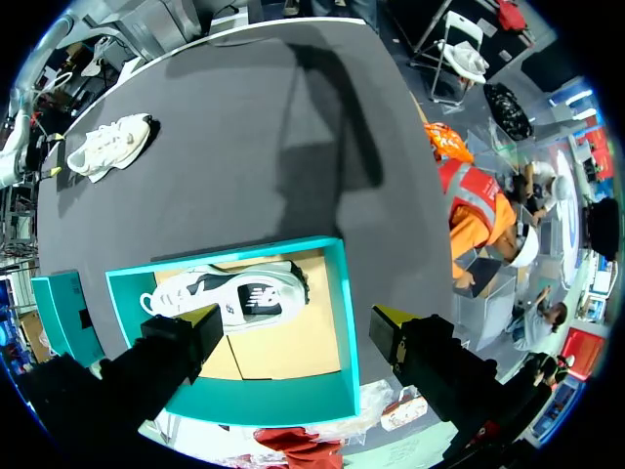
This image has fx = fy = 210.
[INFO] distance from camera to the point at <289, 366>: 35.5 centimeters
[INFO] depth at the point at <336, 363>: 35.8 centimeters
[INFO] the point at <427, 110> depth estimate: 117.9 centimeters
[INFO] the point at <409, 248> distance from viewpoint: 37.0 centimeters
